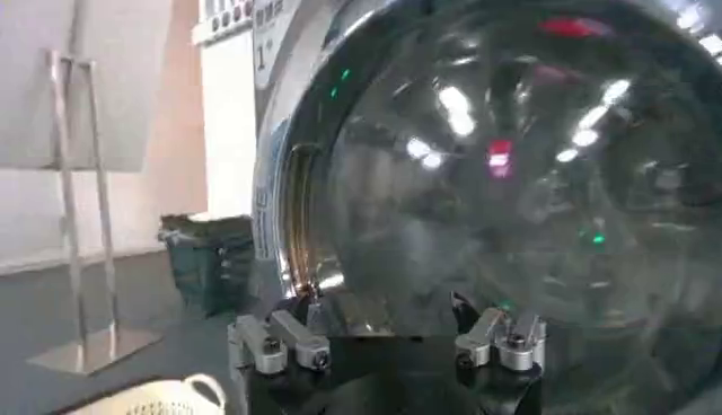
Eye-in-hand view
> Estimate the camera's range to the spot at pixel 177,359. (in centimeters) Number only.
120.0
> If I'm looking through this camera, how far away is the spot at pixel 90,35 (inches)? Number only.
44.0
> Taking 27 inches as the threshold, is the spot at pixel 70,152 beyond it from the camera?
Yes
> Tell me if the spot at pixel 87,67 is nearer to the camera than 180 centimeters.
Yes
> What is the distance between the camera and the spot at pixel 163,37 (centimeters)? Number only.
128.2
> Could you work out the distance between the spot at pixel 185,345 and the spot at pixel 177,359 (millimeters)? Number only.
100
